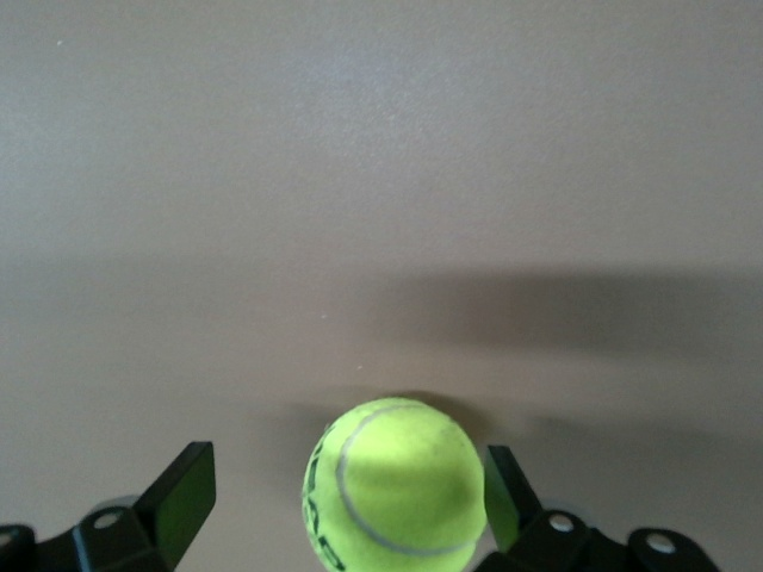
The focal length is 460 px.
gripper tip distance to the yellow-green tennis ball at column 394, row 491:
0.018 m.
